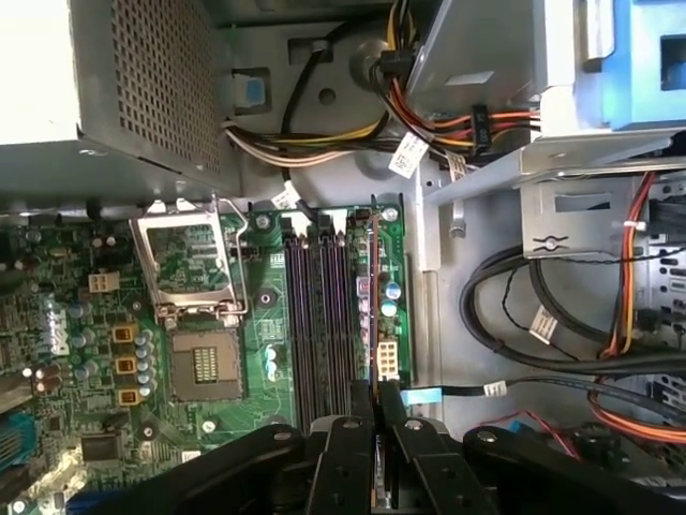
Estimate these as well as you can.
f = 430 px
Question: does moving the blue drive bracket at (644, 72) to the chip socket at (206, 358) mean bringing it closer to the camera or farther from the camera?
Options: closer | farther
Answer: farther

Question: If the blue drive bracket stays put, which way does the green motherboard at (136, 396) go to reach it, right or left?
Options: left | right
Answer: right

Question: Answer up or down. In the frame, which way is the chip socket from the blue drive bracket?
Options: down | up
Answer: down

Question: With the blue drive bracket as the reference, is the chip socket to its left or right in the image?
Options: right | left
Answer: left

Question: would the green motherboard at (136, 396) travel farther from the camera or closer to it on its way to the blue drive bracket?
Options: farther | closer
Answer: closer

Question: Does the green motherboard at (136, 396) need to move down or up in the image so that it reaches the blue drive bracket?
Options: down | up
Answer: up

